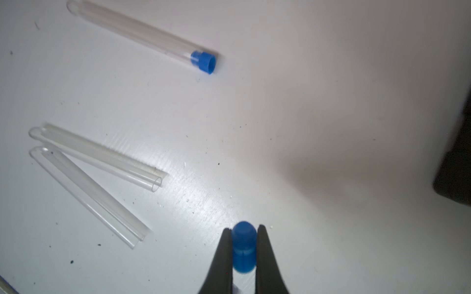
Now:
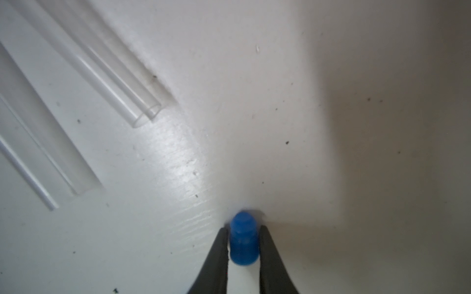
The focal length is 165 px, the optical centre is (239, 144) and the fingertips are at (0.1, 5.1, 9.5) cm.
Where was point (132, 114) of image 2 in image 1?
[147, 185]
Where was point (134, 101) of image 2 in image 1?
[145, 179]
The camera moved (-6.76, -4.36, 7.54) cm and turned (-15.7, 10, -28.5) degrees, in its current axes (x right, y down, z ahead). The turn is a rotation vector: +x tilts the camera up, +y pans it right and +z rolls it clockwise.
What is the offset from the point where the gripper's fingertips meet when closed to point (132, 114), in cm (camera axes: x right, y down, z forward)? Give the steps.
Match in image 1: (147, 185)
Lens distortion: small, but non-square pixels can throw off triangulation
Depth ~ 7.8 cm
Right of the camera = (x - centre x) * depth / focal length = (132 - 239) * 7.8 / 165 = -5.1 cm
Down from the camera = (y - centre y) * depth / focal length = (114 - 144) * 7.8 / 165 = -1.4 cm
From the fingertips = (right, down, depth) - fingertips = (-5.1, -1.4, 7.8) - (0.1, 5.1, 9.5) = (-5.2, -6.5, -1.7) cm
Between the fingers? no
